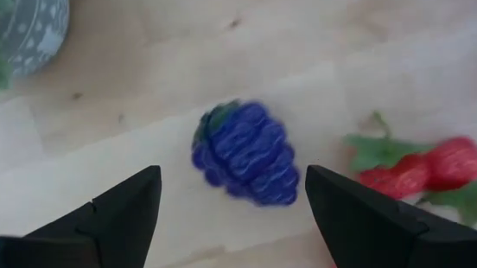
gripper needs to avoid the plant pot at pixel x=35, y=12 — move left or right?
right
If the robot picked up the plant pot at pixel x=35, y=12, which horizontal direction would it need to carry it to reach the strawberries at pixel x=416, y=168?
right
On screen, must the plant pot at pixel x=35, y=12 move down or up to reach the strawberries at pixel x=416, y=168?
down
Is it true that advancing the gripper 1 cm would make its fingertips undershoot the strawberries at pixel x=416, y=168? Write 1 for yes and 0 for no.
1
